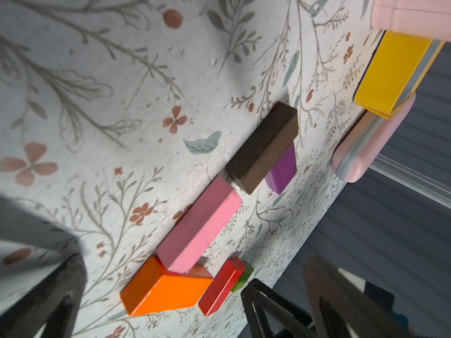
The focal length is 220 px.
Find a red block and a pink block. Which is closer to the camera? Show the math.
Red block: pixel (211, 301), depth ≈ 24.1 cm
Pink block: pixel (181, 249), depth ≈ 13.3 cm
Depths: 13.3 < 24.1
Closer: pink block
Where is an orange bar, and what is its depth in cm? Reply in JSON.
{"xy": [158, 290], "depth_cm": 13.4}
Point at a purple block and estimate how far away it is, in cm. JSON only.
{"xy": [281, 174], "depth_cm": 18.9}
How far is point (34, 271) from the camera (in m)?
0.088
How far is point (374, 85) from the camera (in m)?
0.261
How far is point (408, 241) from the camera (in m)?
0.628
